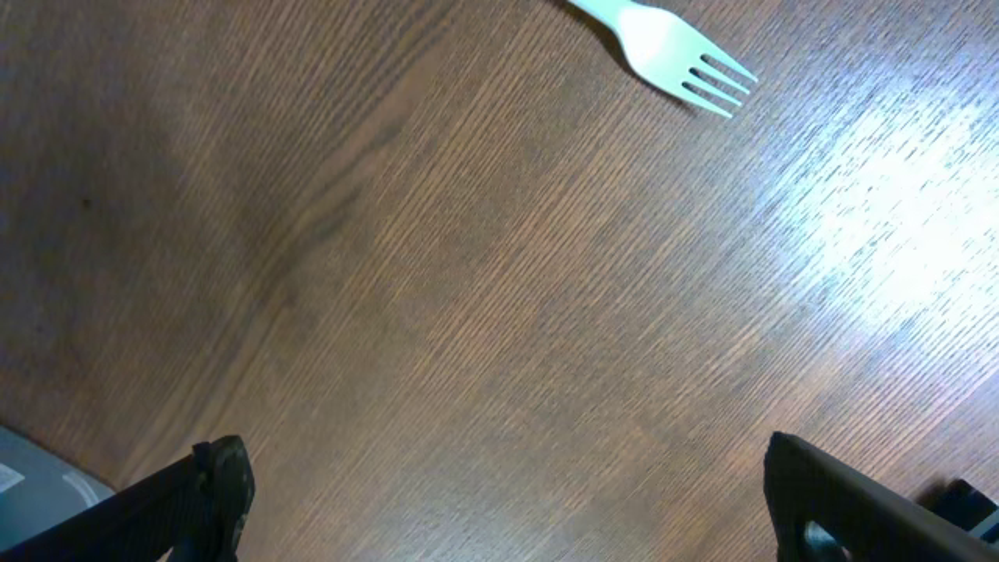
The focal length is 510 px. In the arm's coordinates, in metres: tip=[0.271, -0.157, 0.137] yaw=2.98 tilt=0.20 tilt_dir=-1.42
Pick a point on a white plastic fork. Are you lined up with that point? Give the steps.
White plastic fork: pixel (667, 49)
Spot straight below the gripper: (516, 279)
Error right in the image: about 0.061 m
Error up in the image: about 0.099 m
Image right, in the arm's axes = (cos(yaw), sin(yaw)) = (cos(2.98), sin(2.98)) = (-0.987, 0.161)
Image up, in the arm's axes = (-sin(yaw), cos(yaw)) = (-0.161, -0.987)
Move = error right * image right + error up * image up = 0.061 * (-0.987, 0.161) + 0.099 * (-0.161, -0.987) = (-0.076, -0.088) m
New position = tip + move = (0.271, -0.157) + (-0.076, -0.088) = (0.195, -0.245) m
Length of the move = sqrt((-0.076)^2 + (-0.088)^2) = 0.116 m
Lined up (within 0.02 m)? 0.116 >= 0.02, so no
